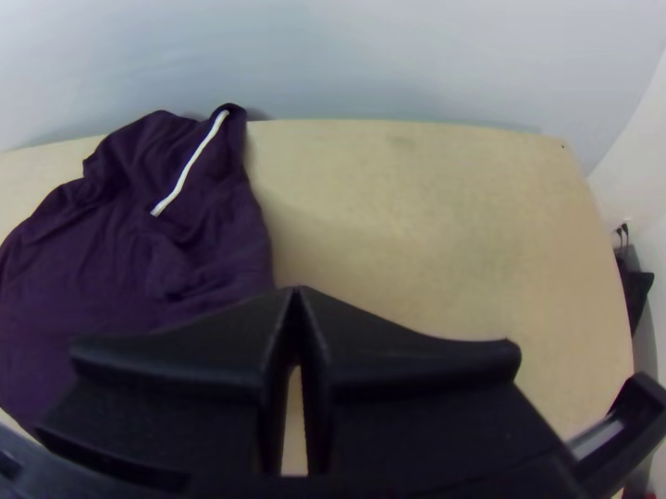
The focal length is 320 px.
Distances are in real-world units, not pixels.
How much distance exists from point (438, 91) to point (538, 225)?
0.24m

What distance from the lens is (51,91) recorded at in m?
0.32

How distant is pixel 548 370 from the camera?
0.27 m

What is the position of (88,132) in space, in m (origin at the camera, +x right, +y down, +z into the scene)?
(-0.444, -0.203, 0.423)

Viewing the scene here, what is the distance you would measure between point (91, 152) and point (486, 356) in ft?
1.84

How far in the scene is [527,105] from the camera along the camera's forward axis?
432 mm

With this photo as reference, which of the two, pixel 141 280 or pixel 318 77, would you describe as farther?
pixel 318 77

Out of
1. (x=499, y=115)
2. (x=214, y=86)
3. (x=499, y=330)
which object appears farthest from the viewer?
(x=499, y=115)

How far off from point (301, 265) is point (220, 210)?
0.348ft

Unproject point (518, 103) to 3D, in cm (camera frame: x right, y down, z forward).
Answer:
(32.2, -23.1, 43.0)

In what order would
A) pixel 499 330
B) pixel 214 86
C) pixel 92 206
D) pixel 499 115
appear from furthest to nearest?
pixel 499 115 > pixel 214 86 > pixel 92 206 > pixel 499 330

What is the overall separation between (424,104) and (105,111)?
0.53 meters

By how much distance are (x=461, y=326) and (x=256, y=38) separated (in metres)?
0.41

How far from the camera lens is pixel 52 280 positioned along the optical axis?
0.28 meters

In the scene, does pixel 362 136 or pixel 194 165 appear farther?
pixel 362 136

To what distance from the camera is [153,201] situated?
1.109ft

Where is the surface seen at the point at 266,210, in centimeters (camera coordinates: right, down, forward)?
(-7.3, -4.3, 34.5)

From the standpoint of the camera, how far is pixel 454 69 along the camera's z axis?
0.38 meters

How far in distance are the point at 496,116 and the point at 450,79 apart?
126 millimetres

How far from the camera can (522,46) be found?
1.082 feet

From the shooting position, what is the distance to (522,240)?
331 millimetres

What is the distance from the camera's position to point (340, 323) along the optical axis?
64 mm

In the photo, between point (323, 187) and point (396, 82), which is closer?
point (323, 187)
